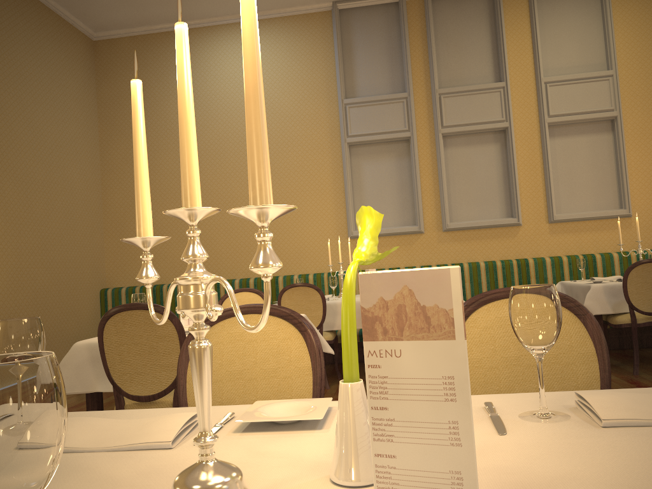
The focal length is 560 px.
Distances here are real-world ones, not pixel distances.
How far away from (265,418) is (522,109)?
676cm

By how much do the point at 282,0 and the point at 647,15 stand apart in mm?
4453

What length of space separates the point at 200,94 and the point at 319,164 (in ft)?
6.11

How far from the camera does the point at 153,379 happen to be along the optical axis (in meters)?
2.69

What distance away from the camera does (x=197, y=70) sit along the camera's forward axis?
7522 millimetres

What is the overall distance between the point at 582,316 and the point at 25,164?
610 centimetres

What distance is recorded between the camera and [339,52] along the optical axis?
722cm

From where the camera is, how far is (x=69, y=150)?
693 cm

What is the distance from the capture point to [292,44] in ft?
24.2

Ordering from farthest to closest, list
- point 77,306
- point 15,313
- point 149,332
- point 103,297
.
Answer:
point 103,297
point 77,306
point 15,313
point 149,332

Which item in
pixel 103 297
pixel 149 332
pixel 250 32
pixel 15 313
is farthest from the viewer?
pixel 103 297

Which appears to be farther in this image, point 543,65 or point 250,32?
point 543,65

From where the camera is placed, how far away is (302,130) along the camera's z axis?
288 inches

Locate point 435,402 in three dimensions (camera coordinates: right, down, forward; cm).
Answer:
(12, 17, 60)

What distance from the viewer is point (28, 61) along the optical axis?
247 inches

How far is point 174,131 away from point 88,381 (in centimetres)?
515

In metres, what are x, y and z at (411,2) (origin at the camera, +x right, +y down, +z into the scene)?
(1.08, -3.08, 7.19)

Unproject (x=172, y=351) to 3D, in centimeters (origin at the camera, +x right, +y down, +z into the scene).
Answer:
(-73, 50, 267)

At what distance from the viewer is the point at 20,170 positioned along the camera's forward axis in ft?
19.7

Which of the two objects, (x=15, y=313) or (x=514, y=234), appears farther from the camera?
(x=514, y=234)

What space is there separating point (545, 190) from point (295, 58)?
11.7ft

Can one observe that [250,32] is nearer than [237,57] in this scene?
Yes

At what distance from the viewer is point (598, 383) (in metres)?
1.49
